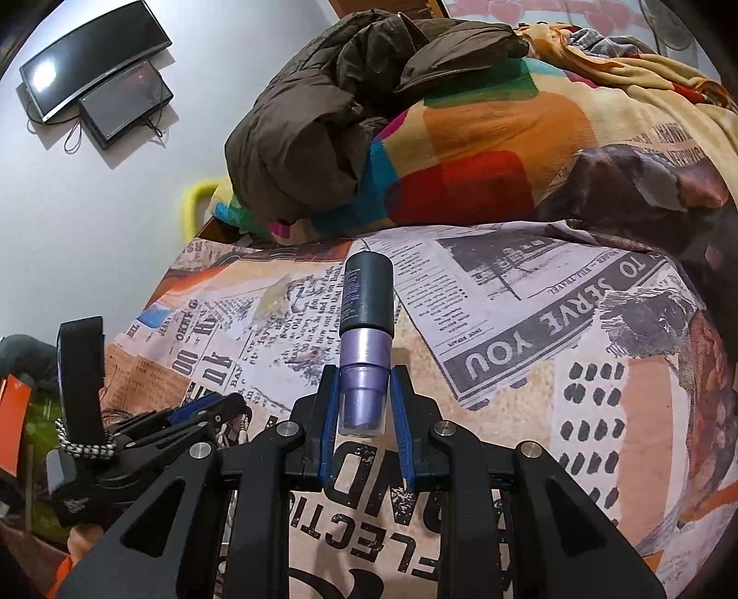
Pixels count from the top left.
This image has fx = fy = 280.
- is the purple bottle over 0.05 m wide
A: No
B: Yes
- A
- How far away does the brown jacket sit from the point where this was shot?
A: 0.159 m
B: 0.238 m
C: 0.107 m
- B
